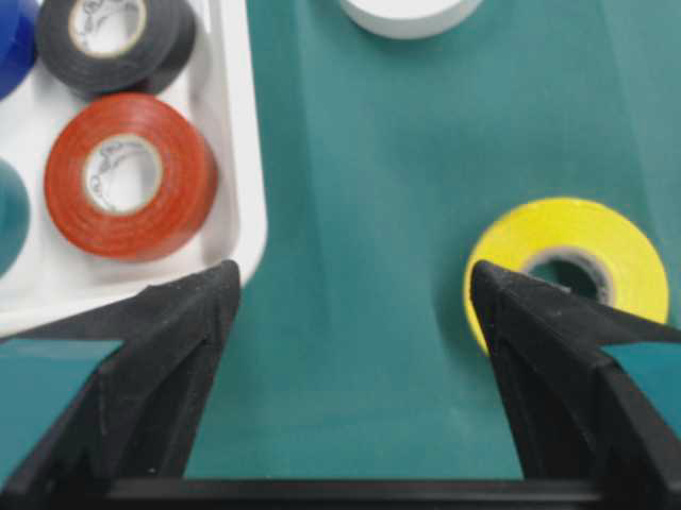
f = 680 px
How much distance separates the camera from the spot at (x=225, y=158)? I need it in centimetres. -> Approximately 30.4cm.
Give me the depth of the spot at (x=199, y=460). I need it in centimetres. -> That's 28.7cm.
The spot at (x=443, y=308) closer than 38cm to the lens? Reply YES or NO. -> YES
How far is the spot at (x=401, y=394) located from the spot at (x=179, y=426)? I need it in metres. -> 0.161m or so.
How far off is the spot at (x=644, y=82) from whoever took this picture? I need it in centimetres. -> That's 28.3cm.
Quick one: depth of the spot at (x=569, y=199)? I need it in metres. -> I'd estimate 0.263m.
